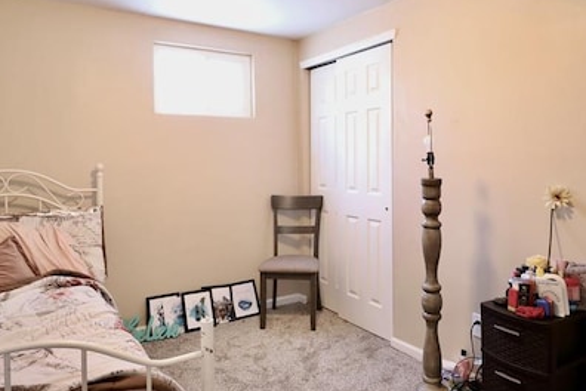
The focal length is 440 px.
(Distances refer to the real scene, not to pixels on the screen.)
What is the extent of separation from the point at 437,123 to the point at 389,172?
1.75 ft

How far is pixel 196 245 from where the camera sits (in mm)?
3684

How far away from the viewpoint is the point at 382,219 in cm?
320

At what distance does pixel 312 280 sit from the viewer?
11.2 ft

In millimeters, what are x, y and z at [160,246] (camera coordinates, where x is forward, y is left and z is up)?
(3542, 1024, -389)

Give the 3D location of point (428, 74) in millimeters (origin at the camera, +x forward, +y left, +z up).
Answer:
(2707, -867, 771)

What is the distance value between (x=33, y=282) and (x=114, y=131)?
1.38 metres

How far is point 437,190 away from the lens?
2226 millimetres

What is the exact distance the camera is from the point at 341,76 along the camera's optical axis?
3.53m

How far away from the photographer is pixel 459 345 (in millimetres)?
2629

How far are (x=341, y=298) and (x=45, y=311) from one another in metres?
2.31

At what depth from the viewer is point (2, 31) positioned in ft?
9.62

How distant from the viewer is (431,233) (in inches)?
89.8

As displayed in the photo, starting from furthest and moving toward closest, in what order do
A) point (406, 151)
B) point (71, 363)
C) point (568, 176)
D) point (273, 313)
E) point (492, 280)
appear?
point (273, 313) > point (406, 151) > point (492, 280) > point (568, 176) > point (71, 363)

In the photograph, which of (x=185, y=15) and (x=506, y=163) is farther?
(x=185, y=15)

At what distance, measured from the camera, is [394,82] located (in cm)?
296

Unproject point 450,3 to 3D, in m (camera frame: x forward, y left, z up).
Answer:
(2.52, -0.95, 1.15)

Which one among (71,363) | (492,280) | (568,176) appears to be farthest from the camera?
(492,280)

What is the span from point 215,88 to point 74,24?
44.0 inches

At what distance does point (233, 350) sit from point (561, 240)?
2.17 metres

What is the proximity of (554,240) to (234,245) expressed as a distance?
98.5 inches

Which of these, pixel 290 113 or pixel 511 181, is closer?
pixel 511 181
